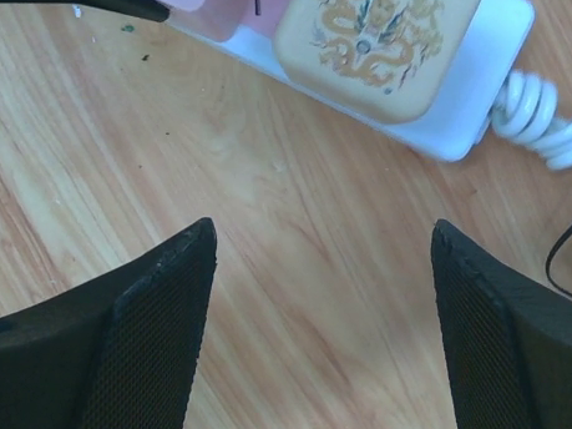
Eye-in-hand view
With the camera turning rightward, would whatever is at the centre of the current view leave the shot earlier or later than the white power strip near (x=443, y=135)? Answer: earlier
Which vertical line of a 3x3 composition grid lies farther from the white power strip: left or right? Answer: left
